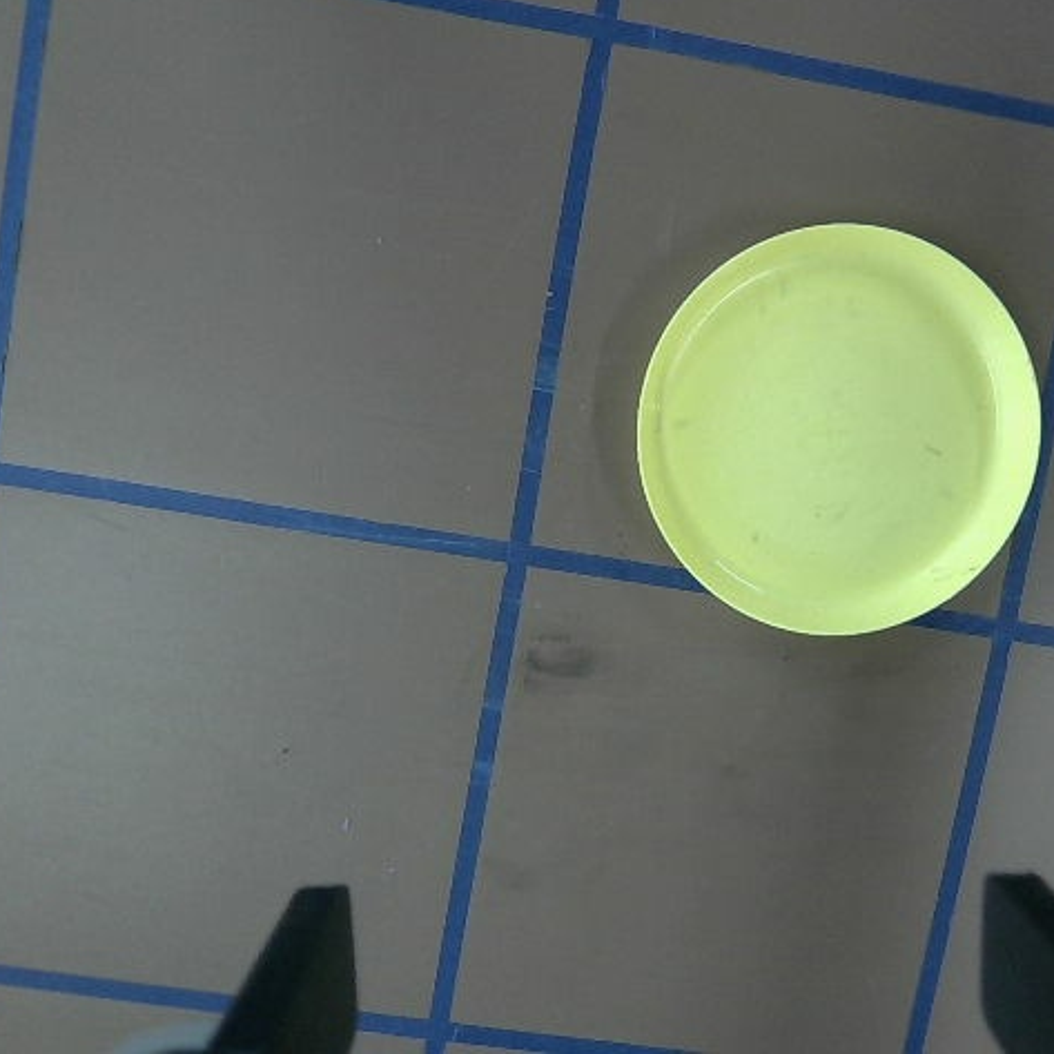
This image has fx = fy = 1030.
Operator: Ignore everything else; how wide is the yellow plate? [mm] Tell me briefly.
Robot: About 183 millimeters across.
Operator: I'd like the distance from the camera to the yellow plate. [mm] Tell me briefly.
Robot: That's 476 millimeters.
